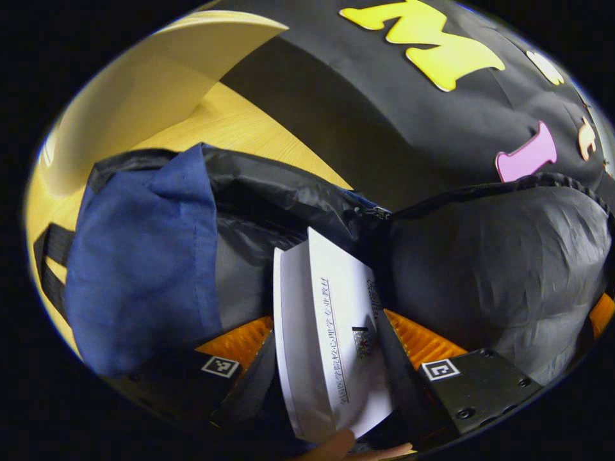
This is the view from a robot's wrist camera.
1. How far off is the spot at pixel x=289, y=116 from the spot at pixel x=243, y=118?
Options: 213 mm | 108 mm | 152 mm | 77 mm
108 mm
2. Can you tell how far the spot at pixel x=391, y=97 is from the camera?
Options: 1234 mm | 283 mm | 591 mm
283 mm
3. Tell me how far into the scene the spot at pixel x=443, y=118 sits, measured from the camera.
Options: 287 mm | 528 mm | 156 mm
287 mm
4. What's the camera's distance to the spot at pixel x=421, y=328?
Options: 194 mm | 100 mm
100 mm
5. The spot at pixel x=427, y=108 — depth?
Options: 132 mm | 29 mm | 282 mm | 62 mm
282 mm
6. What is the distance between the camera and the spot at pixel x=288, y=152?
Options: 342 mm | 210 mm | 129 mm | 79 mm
342 mm
